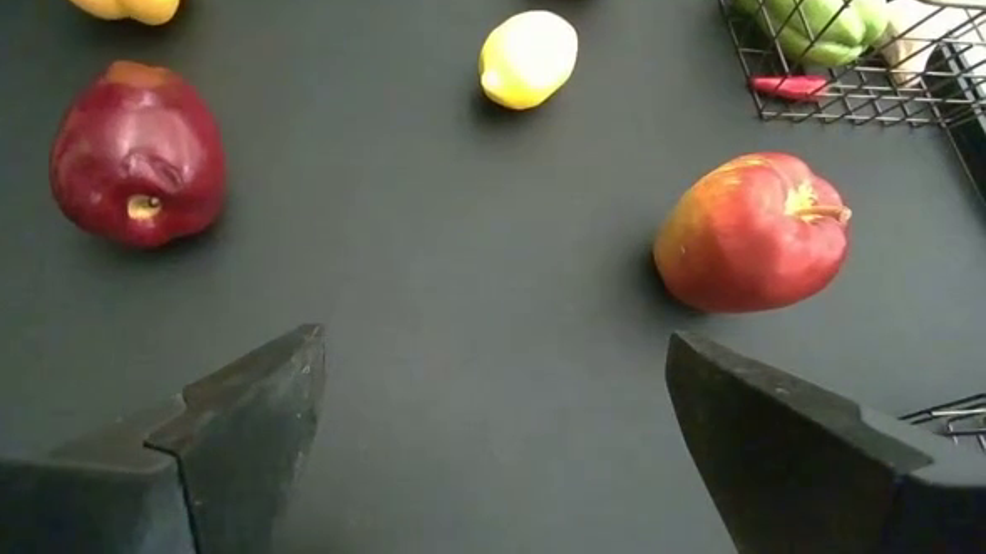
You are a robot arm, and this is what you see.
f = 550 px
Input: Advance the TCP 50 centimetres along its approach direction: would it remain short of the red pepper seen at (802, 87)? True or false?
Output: false
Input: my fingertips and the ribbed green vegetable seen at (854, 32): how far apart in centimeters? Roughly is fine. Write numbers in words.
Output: thirty-nine centimetres
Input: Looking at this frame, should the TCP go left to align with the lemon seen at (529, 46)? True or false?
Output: false
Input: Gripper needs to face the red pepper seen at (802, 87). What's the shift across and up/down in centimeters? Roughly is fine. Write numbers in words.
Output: right: twenty-three centimetres / up: three centimetres
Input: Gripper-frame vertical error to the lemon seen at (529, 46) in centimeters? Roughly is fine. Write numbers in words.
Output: up: six centimetres
